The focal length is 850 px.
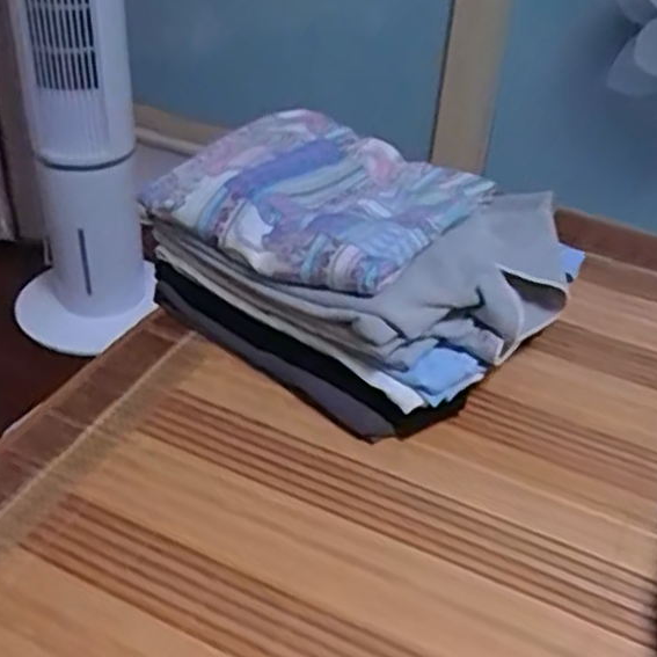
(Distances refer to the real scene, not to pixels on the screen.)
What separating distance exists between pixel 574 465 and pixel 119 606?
1.338 ft

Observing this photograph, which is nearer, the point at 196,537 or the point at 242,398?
the point at 196,537

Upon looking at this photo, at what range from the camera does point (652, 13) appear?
154.6cm

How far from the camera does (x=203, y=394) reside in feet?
2.64

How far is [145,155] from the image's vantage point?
6.669ft

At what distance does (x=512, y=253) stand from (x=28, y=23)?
3.267 ft

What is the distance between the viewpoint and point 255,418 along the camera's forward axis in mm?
789

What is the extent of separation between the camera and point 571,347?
0.90 m

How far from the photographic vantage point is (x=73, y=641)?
584 mm

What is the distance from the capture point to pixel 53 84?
145.4 cm

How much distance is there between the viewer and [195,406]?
0.79 metres

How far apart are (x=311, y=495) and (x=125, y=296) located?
1.16 m

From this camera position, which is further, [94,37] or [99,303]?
[99,303]

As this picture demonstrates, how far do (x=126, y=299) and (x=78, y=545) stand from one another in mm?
1175

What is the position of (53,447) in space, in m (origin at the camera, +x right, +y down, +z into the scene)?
(-0.238, 0.104, 0.731)

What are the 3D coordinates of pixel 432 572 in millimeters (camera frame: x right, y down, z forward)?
(82, 192, 656)

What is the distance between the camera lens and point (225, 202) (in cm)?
82.8

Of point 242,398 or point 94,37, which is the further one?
point 94,37

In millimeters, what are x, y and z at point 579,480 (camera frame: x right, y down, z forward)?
(223, 135, 746)

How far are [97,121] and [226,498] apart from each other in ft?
3.25

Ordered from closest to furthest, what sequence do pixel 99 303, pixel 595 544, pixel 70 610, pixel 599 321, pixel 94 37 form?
pixel 70 610 < pixel 595 544 < pixel 599 321 < pixel 94 37 < pixel 99 303

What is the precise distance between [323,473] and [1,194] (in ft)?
4.63

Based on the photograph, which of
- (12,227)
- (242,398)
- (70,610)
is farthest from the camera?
(12,227)
